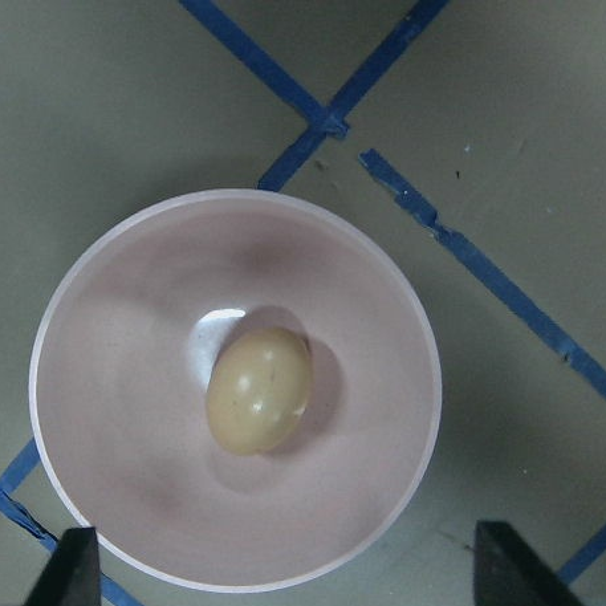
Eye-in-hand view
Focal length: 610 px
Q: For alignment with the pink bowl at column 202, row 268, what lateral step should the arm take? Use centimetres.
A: 2.6 cm to the left
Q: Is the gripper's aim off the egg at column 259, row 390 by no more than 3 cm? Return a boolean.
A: true
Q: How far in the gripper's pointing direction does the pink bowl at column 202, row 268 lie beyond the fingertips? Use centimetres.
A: about 11.3 cm
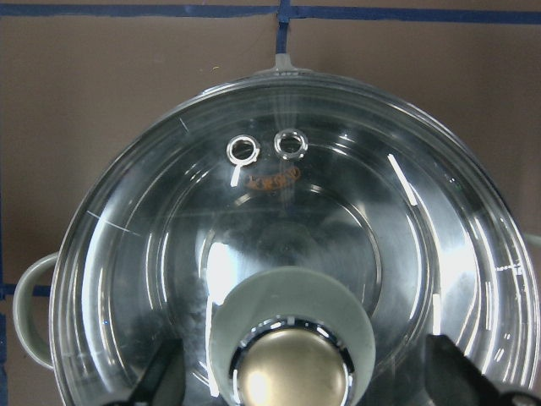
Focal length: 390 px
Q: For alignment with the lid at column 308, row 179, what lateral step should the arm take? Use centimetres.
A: 1.3 cm to the right
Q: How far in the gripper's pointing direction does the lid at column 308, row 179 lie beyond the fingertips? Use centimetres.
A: about 12.4 cm
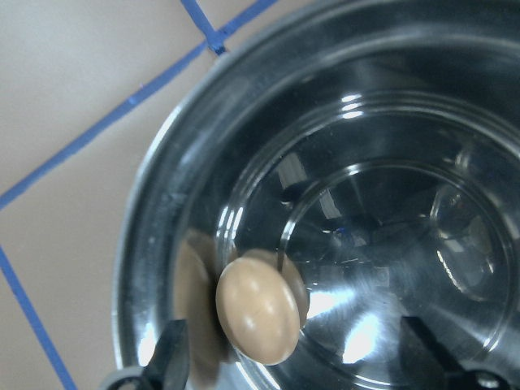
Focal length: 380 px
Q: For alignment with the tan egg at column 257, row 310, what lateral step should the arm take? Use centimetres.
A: 1.5 cm to the left
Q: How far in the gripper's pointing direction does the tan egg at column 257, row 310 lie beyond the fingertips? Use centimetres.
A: about 4.0 cm
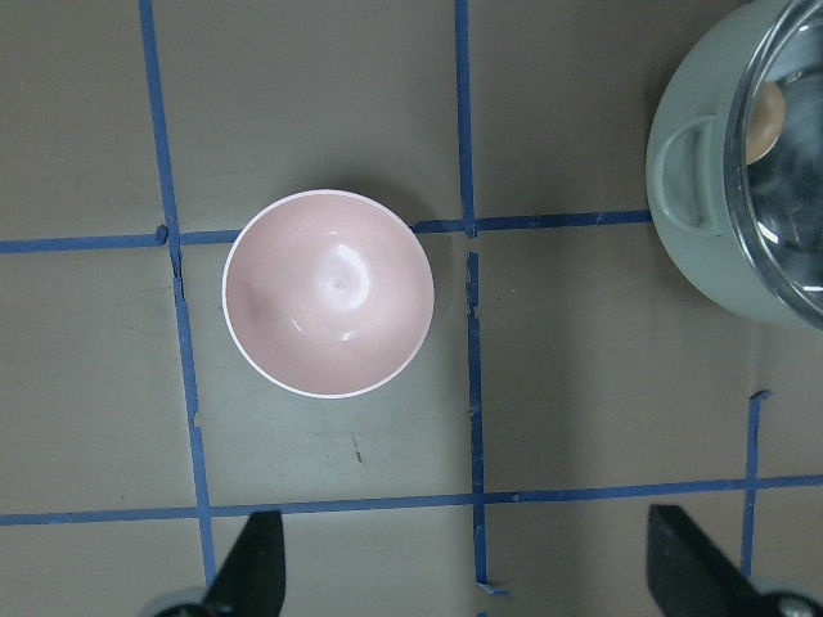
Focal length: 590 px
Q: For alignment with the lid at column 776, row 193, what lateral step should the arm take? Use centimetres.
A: 25.5 cm to the right
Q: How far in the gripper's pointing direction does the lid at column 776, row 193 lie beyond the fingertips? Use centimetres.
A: about 29.1 cm
